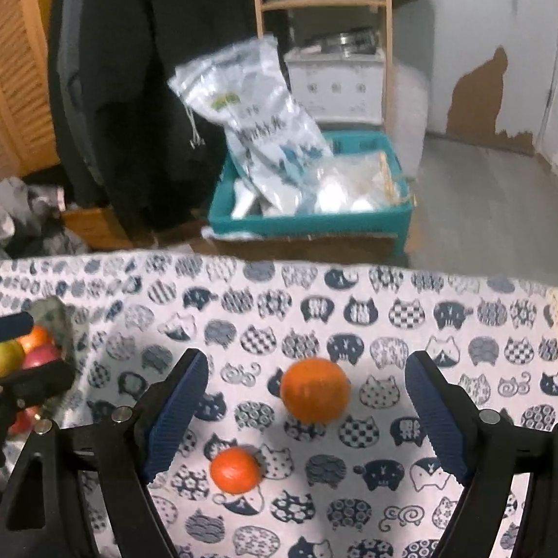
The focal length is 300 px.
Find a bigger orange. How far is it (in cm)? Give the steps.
Position in the image: (315, 390)
Edge pixels: (279, 389), (350, 391)
Apparent size = sqrt((350 - 279)^2 + (391 - 389)^2) = 71 px
Real size ≈ 6.5 cm
Depth = focal length * real size / apparent size = 300 * 6.5 / 71 = 27.5 cm
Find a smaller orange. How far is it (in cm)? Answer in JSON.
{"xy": [235, 470], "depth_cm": 21.6}
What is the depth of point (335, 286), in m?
0.35
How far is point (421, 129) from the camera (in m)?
0.94
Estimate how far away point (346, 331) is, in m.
0.33
